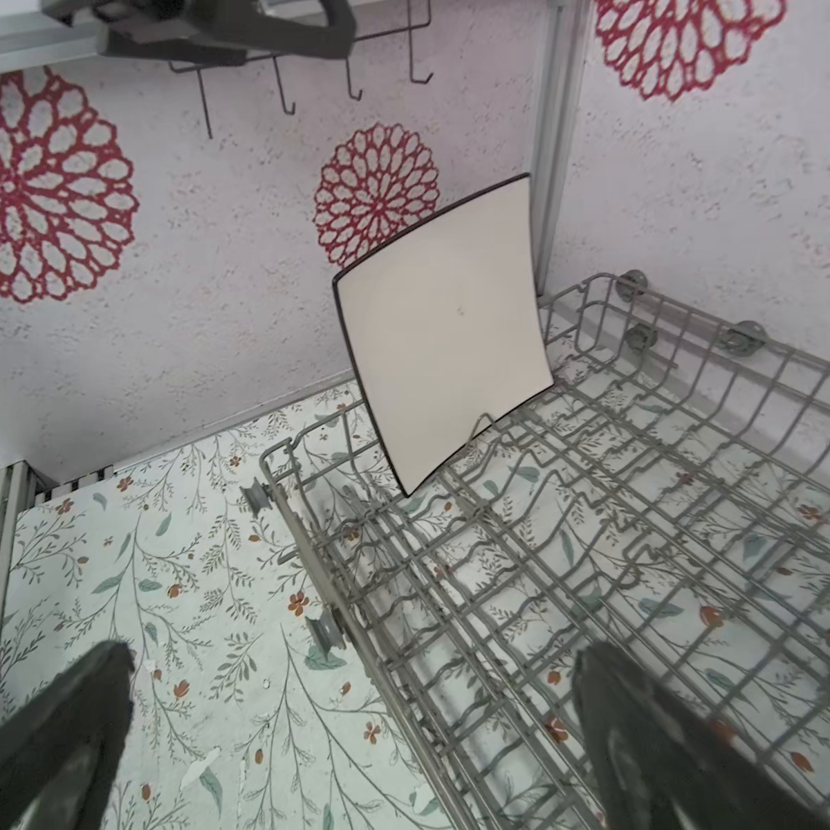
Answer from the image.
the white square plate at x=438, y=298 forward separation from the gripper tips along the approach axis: 34.5 centimetres
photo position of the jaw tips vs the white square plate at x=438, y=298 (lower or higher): lower
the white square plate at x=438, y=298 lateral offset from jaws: 7.7 centimetres right
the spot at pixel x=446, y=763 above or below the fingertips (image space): below
